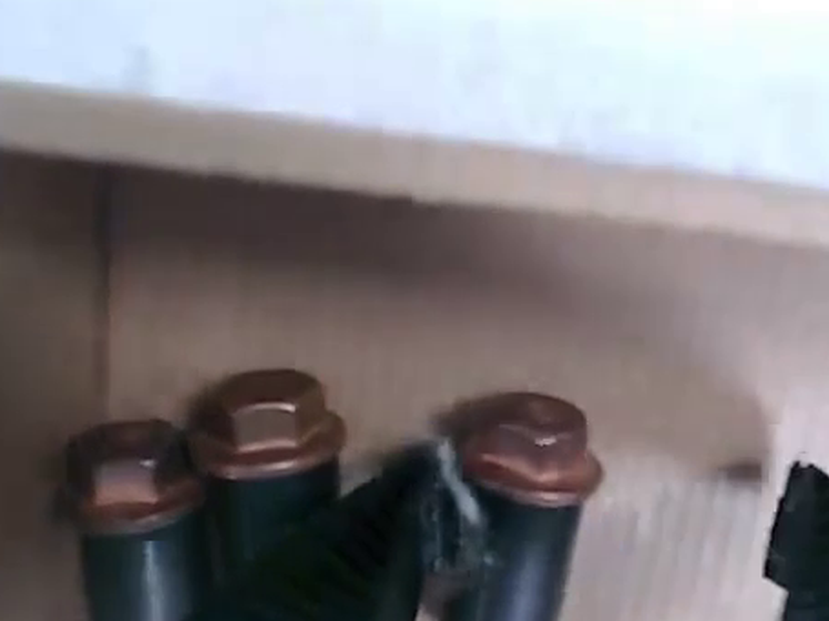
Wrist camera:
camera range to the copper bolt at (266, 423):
12 centimetres.
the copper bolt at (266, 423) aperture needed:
2 centimetres.
